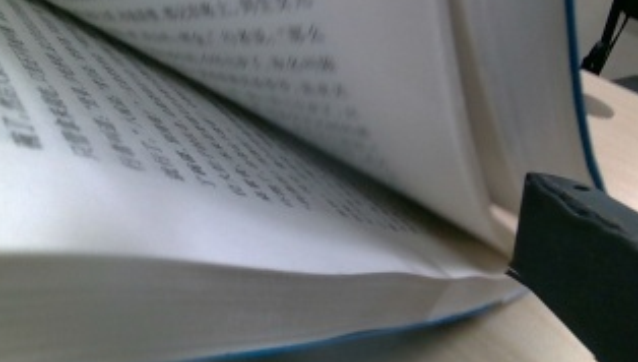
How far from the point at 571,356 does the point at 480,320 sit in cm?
3.7

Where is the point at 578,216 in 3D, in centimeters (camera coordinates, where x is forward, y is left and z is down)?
(8.0, -4.6, 0.6)

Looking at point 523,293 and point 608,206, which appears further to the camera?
point 523,293

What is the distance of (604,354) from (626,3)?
3.699ft

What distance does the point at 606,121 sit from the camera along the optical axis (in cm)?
36.9

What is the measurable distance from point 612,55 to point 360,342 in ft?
4.77

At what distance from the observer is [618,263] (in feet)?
0.24

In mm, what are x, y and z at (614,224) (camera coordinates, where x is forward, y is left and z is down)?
(75, -49, 7)

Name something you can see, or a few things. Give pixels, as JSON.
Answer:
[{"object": "open pages", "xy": [177, 129]}]

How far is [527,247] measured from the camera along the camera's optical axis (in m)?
0.10

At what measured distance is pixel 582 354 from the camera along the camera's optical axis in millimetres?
184

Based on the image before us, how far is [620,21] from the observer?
3.741ft

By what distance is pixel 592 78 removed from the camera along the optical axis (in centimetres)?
44.2

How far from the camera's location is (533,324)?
0.626ft

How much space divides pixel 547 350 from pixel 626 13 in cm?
104.1

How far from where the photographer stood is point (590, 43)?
1376 millimetres
